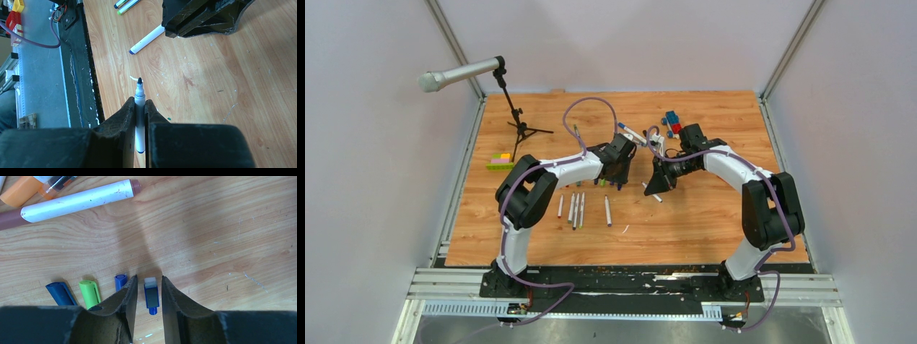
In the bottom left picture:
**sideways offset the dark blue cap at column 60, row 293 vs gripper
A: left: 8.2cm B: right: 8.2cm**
A: left: 8.2cm

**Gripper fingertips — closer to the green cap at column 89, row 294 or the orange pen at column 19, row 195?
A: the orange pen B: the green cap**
B: the green cap

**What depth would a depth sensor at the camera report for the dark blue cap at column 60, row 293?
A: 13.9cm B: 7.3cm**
A: 13.9cm

